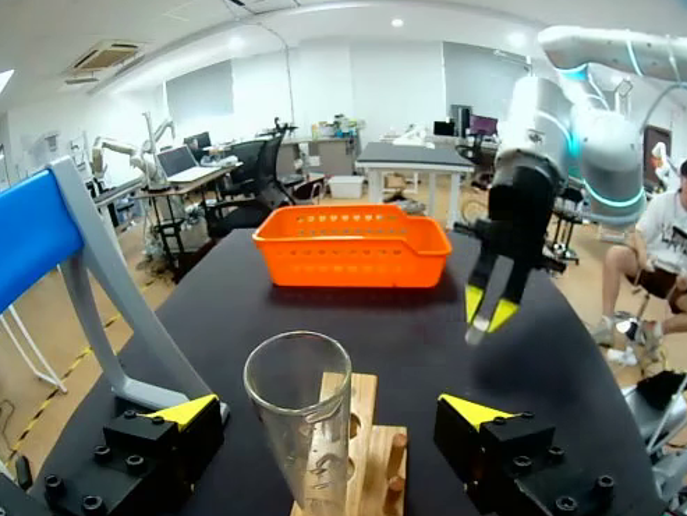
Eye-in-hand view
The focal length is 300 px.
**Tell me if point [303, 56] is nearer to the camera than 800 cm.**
yes

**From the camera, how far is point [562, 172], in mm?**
263 mm

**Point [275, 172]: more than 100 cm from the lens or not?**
yes

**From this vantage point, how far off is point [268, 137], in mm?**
4141 mm

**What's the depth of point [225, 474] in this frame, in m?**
0.192 m

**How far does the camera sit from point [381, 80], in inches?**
170.8 in

